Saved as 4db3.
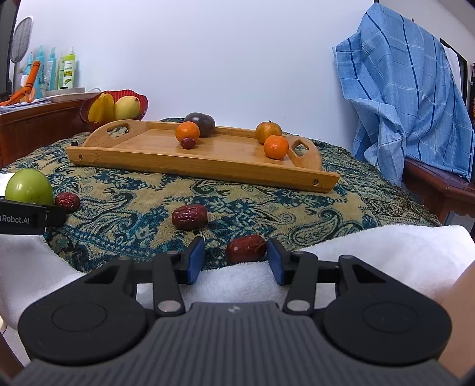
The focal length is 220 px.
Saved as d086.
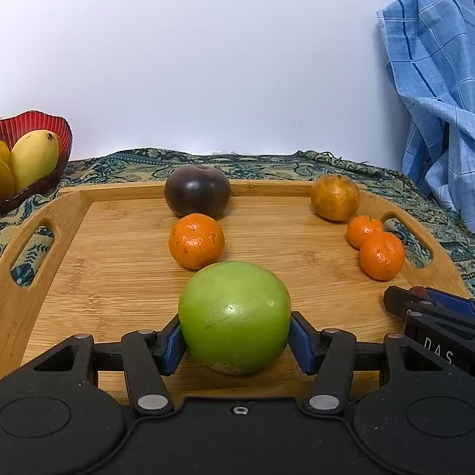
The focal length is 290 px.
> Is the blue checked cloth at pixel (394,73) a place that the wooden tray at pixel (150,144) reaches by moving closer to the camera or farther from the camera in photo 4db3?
farther
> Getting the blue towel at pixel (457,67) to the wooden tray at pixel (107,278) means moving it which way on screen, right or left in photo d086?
left
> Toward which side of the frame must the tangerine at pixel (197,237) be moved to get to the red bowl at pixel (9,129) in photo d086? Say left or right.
left
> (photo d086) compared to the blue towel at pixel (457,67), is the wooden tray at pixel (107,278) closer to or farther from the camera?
closer
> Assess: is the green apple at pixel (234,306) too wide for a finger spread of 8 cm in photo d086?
nope
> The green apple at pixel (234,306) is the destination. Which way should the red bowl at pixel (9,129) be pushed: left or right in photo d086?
right
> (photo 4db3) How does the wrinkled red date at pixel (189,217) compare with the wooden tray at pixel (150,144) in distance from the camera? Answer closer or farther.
closer
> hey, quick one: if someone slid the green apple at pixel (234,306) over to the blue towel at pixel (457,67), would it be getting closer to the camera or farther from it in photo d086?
farther
